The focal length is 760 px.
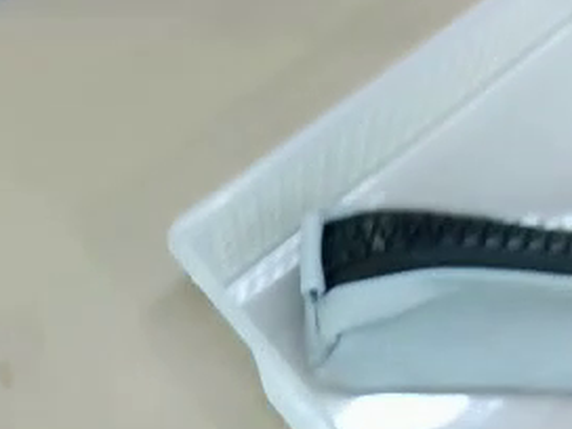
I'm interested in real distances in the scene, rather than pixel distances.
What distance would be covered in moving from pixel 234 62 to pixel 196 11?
0.04 meters

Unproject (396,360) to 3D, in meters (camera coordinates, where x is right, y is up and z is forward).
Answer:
(0.046, -0.058, 0.305)

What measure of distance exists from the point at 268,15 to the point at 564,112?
168 mm

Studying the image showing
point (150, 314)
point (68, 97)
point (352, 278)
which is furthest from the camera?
point (68, 97)

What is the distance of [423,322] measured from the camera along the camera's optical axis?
0.961 ft

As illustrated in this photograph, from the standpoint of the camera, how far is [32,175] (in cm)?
36.9

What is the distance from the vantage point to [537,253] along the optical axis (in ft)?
0.84

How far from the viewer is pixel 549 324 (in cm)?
30.2

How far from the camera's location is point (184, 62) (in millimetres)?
397

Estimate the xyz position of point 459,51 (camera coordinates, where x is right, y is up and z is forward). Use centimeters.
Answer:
(7.7, 7.2, 32.7)

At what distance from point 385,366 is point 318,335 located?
0.04 m

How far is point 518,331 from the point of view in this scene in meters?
0.30

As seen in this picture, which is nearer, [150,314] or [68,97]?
[150,314]

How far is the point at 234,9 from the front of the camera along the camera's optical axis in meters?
0.41

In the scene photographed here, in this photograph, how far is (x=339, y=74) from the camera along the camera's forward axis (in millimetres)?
398

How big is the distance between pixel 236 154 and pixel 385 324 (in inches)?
5.27

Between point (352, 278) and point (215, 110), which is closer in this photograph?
point (352, 278)

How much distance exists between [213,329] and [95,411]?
66 mm

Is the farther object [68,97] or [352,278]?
[68,97]

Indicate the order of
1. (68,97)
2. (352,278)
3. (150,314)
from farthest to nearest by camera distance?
(68,97), (150,314), (352,278)

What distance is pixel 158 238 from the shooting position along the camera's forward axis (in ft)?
1.18

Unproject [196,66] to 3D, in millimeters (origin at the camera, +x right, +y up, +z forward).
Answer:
(-45, 79, 396)

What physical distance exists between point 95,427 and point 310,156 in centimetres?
15.3
